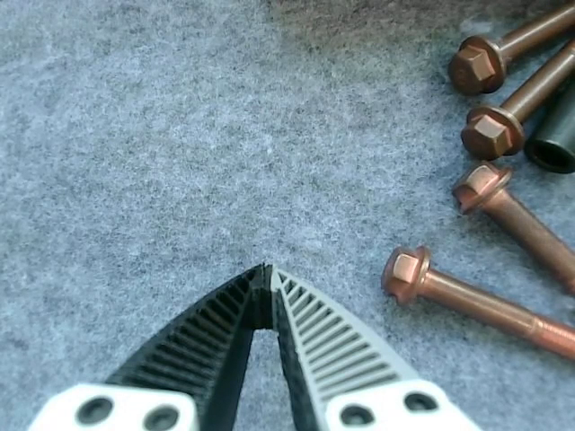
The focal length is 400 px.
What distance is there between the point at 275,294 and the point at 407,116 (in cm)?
8.3

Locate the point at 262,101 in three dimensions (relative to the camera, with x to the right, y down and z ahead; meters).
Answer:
(-0.009, -0.043, 0.154)

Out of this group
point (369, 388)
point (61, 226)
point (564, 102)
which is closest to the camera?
point (369, 388)

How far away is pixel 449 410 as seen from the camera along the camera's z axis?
0.237 feet

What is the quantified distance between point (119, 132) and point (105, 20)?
2.05 inches

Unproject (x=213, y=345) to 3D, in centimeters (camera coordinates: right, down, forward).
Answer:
(-1.7, 3.0, 9.4)

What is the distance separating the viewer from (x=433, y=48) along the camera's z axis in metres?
0.152

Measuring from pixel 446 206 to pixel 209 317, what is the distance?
0.296 ft

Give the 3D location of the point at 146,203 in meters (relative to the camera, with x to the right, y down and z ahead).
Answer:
(-0.053, -0.004, 0.153)

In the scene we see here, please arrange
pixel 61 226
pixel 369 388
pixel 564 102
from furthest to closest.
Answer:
pixel 61 226 > pixel 564 102 > pixel 369 388

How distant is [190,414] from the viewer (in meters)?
0.071

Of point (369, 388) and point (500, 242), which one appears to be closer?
point (369, 388)

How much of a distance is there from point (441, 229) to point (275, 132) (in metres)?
0.069

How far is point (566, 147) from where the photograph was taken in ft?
0.413

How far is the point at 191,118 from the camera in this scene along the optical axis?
155mm

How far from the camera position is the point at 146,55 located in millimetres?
164

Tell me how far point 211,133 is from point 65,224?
0.066m

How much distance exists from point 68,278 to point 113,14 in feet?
0.359

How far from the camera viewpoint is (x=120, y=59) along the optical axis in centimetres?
16.5

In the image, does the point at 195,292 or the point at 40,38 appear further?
the point at 40,38

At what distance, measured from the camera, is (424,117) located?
5.85 inches

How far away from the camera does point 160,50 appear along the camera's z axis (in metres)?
0.163
